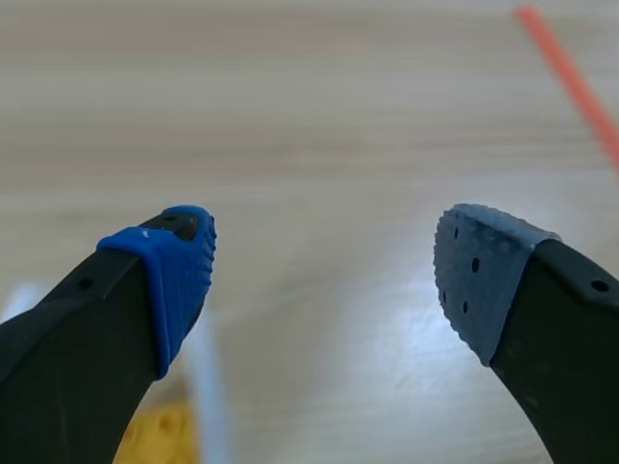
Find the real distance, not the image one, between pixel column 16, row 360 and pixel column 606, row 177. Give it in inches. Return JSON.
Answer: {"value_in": 13.9}
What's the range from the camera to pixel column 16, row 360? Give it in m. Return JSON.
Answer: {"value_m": 0.072}
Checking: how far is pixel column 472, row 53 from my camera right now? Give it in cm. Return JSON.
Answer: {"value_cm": 38.7}
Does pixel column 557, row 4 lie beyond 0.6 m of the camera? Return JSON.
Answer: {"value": false}
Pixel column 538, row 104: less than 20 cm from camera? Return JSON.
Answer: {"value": false}
